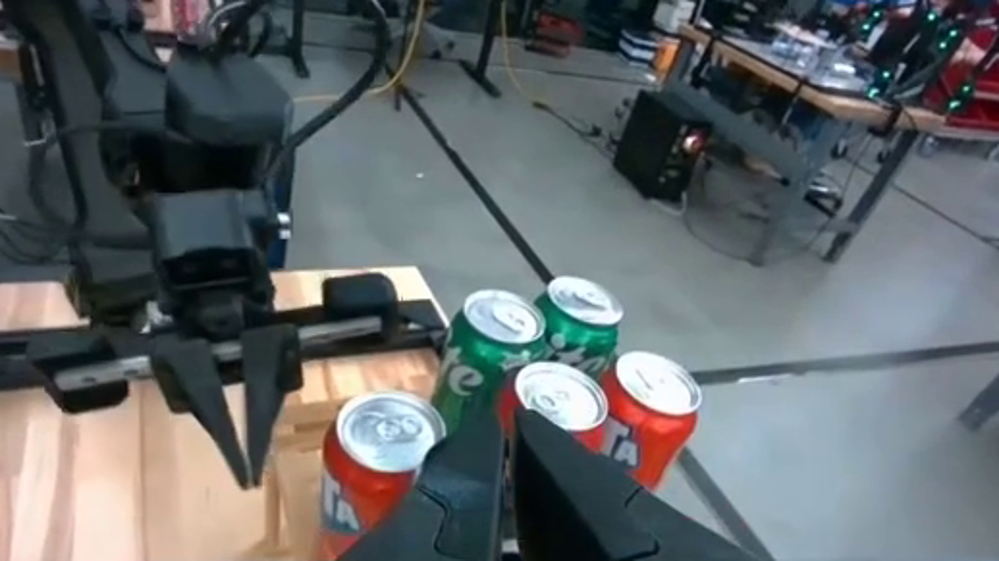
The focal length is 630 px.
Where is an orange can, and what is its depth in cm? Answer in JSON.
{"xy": [652, 390], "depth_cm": 37.8}
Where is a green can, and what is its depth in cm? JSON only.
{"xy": [581, 309], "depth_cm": 42.7}
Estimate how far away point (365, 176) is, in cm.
305.4
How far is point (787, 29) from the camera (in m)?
3.192
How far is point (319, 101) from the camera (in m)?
3.527
